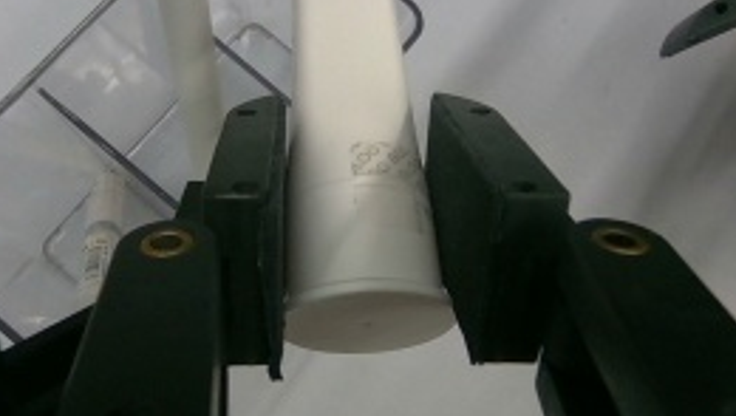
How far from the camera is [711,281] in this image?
279 mm

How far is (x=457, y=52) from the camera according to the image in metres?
0.268

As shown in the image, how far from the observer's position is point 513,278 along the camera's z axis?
0.273 feet

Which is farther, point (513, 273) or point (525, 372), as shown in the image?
point (525, 372)

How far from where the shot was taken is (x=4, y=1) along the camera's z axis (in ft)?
0.749

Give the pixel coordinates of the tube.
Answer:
(358, 176)

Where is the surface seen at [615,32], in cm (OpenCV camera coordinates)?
(11.2, -8.0, 28.6)

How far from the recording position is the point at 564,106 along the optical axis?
0.275 meters

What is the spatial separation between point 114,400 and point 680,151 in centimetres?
28.5

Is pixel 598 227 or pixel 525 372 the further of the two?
pixel 525 372

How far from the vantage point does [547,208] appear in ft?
0.263

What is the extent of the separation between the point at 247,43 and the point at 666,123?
189 millimetres

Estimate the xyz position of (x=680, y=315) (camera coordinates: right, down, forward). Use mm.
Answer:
(32, 11, 67)

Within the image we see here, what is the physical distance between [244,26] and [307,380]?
0.144m

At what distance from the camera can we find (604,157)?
276 millimetres

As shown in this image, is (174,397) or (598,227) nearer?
(174,397)

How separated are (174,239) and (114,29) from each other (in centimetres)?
9.4

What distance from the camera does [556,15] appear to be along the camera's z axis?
28.0cm
